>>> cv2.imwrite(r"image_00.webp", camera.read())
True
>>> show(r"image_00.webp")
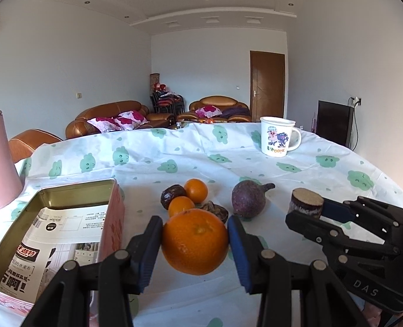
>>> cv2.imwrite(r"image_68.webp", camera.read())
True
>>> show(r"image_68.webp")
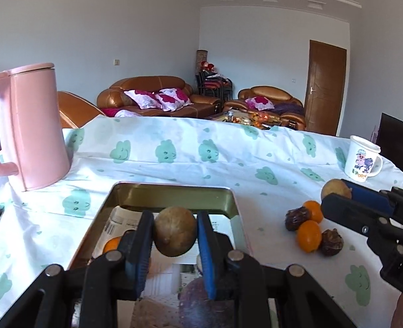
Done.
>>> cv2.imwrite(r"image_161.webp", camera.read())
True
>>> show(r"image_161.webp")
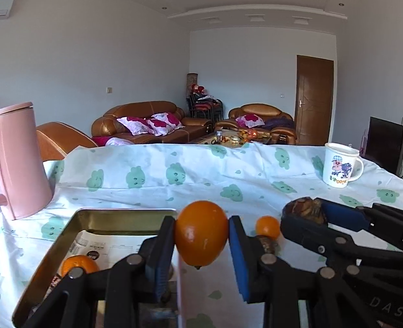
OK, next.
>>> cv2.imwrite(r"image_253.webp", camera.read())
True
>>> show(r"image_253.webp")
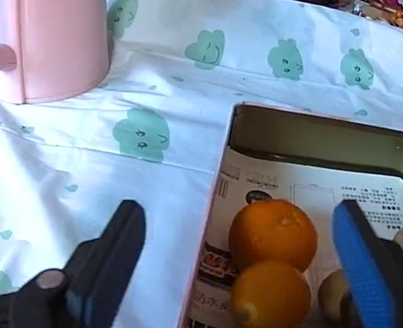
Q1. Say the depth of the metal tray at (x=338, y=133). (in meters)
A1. 0.25

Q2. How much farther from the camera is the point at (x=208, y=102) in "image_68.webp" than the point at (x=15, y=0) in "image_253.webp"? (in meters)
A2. 3.26

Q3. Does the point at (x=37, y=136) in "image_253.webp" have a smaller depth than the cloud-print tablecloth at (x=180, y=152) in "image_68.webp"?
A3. Yes

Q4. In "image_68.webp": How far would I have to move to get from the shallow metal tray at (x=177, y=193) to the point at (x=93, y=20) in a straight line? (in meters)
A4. 2.87

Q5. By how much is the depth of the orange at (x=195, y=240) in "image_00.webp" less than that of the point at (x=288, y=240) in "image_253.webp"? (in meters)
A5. 0.07

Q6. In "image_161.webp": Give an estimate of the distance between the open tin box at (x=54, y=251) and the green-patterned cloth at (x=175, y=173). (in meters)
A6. 0.31

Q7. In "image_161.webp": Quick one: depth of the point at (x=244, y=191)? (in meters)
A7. 0.40

